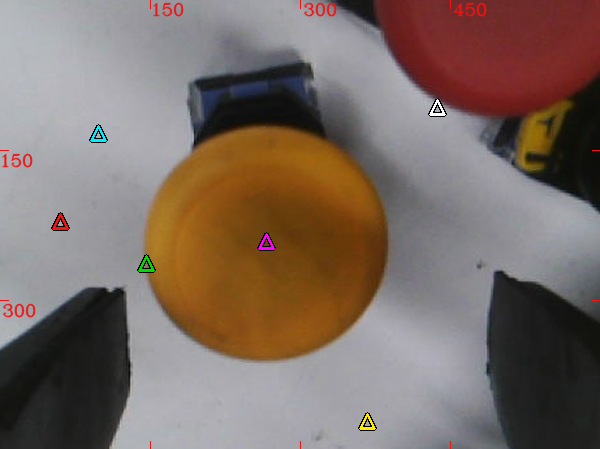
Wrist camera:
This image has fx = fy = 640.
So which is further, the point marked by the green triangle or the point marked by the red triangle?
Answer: The point marked by the red triangle.
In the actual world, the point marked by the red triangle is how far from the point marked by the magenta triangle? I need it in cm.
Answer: 9.6 cm.
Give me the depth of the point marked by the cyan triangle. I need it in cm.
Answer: 16.6 cm.
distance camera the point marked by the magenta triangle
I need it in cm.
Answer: 9.7 cm.
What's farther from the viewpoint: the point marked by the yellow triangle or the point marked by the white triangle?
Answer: The point marked by the yellow triangle.
